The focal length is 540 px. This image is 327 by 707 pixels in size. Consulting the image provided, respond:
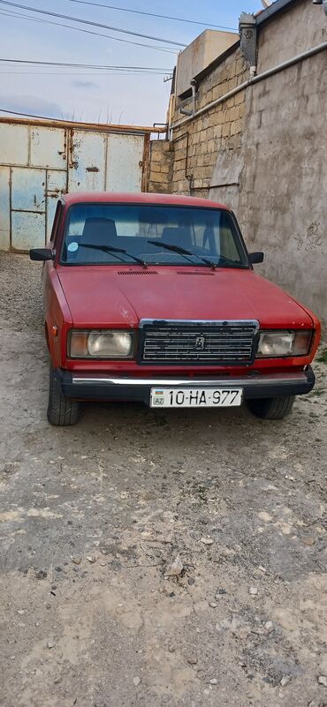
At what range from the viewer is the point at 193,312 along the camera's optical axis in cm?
321

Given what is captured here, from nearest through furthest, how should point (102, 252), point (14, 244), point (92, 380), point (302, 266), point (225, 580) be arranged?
point (225, 580) < point (92, 380) < point (102, 252) < point (302, 266) < point (14, 244)

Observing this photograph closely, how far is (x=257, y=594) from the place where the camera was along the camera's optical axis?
222cm

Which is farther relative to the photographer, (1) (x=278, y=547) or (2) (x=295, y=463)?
(2) (x=295, y=463)

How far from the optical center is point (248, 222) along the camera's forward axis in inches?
313

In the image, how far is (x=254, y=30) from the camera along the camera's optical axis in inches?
299

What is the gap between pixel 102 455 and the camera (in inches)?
131

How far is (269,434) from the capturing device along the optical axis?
381 cm

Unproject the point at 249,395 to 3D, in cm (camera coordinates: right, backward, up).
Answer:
(53, -330, -26)

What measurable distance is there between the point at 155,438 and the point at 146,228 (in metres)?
1.64

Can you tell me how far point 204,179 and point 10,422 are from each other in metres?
7.86

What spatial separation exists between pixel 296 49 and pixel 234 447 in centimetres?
535

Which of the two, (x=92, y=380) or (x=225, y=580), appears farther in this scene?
(x=92, y=380)

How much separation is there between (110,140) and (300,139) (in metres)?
7.68

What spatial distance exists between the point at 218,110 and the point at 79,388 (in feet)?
26.1

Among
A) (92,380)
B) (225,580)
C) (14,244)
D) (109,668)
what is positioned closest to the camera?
(109,668)

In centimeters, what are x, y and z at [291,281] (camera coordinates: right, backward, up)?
(157, -665, 89)

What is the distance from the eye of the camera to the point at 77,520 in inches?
104

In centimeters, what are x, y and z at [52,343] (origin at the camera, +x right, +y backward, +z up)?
(-69, -336, 6)

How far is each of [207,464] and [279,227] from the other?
4485 mm

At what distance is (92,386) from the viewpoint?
3.10 metres

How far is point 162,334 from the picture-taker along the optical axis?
10.2ft

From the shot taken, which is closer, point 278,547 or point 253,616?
point 253,616
